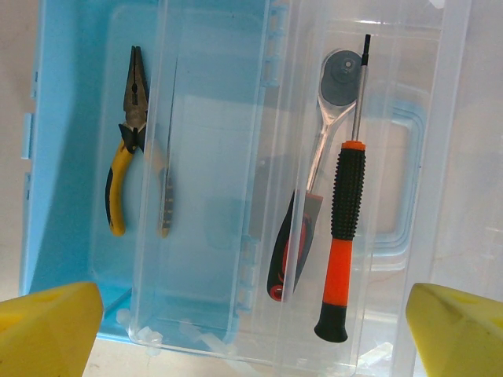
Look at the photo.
Horizontally, the orange-handled screwdriver at (x=346, y=188) falls on this side of the gripper in the photo: right
The correct sideways move for the gripper to avoid the ratchet wrench at (x=314, y=169) is to the left.
